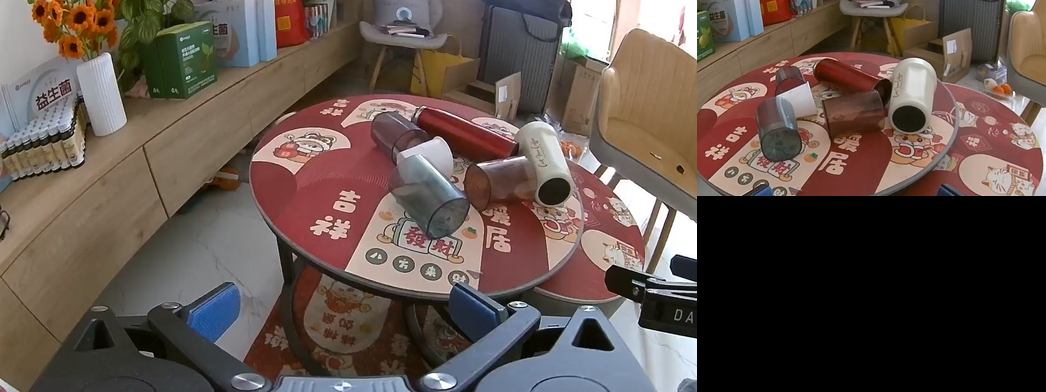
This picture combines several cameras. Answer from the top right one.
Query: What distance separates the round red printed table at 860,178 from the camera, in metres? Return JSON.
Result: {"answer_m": 0.334}
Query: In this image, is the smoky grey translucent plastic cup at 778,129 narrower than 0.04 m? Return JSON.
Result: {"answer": false}
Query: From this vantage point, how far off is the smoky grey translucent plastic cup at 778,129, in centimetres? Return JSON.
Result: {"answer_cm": 33.2}
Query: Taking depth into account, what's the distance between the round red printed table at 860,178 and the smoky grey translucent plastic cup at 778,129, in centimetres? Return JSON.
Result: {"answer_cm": 13.0}
